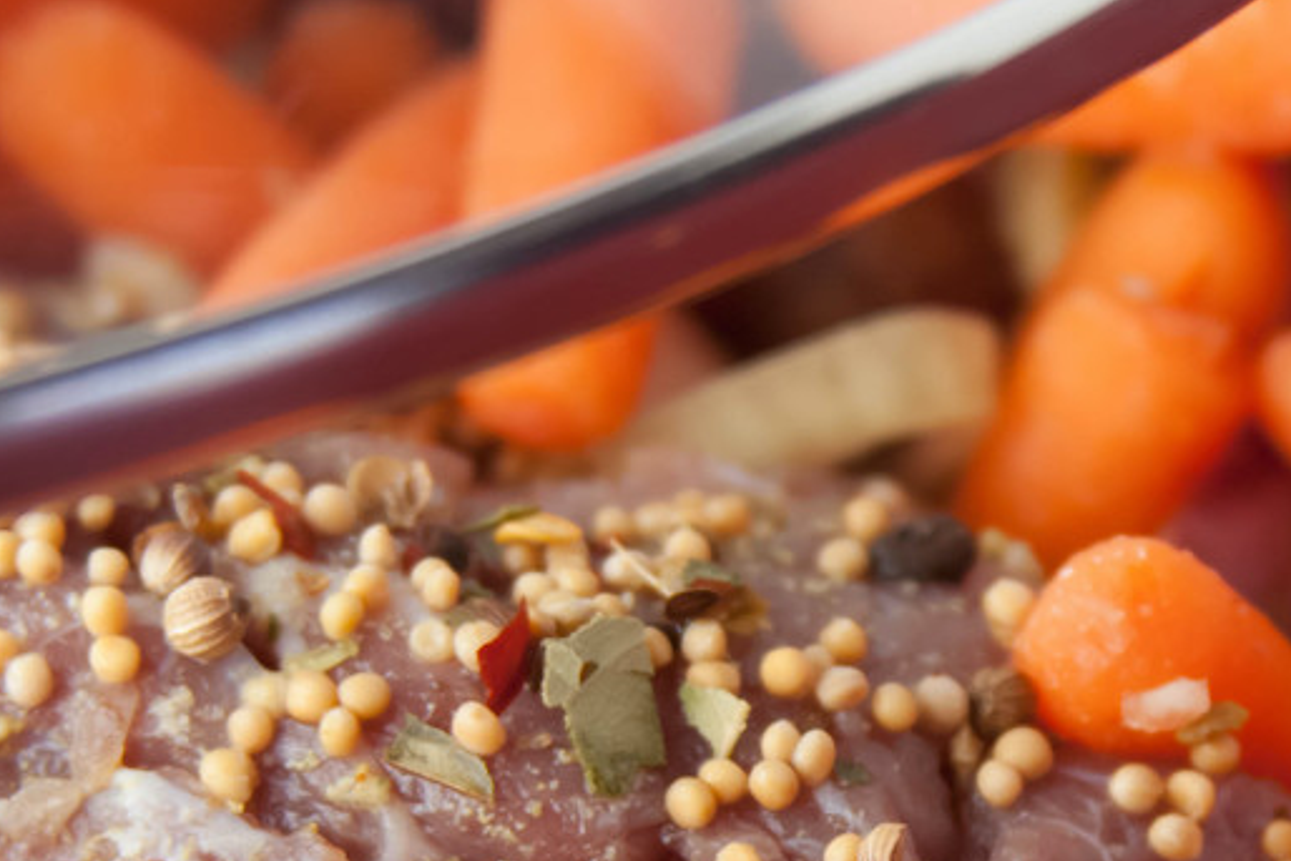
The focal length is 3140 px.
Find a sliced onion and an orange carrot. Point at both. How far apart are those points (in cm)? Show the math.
Sliced onion: at (842, 392), depth ≈ 24.7 cm
Orange carrot: at (1249, 74), depth ≈ 23.8 cm
Gap across the image ≈ 3.9 cm
Depth gap = 24.7 − 23.8 = 0.9 cm
Straight-line distance = √(gap across the image² + depth gap²) = √(3.9² + 0.9²) = 4.0 cm
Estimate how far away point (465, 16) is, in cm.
24.9
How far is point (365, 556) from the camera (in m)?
0.21
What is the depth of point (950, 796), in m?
0.21
